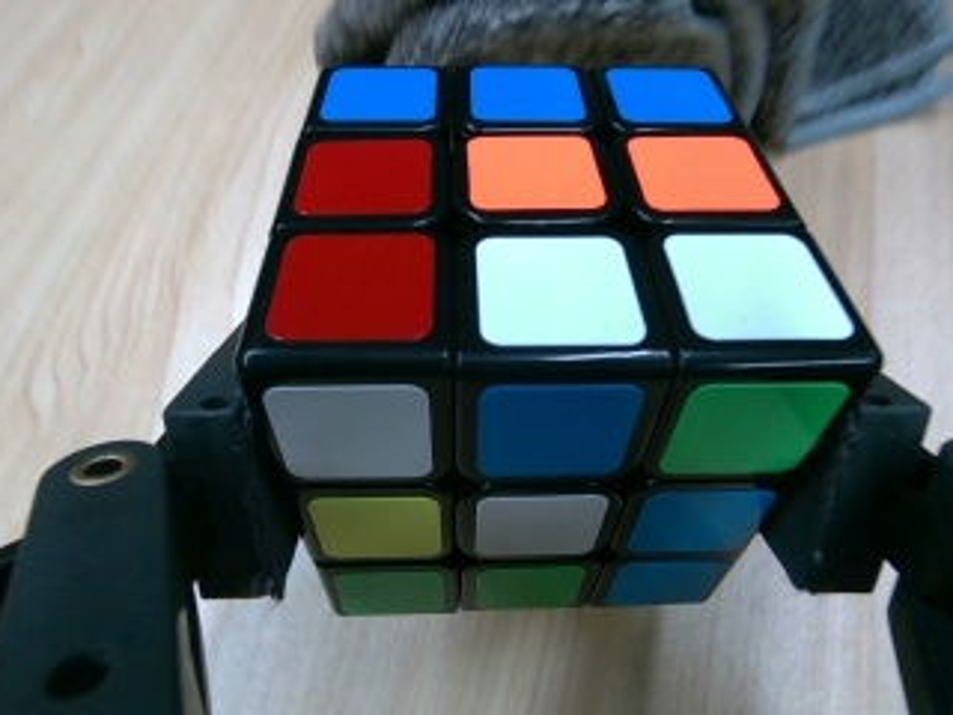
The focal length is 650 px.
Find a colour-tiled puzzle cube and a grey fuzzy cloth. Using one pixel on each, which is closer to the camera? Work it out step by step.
Colour-tiled puzzle cube: at (558, 356), depth ≈ 6.5 cm
Grey fuzzy cloth: at (826, 67), depth ≈ 18.3 cm
Compare the depths: 6.5 < 18.3
Closer: colour-tiled puzzle cube
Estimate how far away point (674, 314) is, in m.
0.069
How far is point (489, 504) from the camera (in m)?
0.080
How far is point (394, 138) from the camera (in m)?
0.088
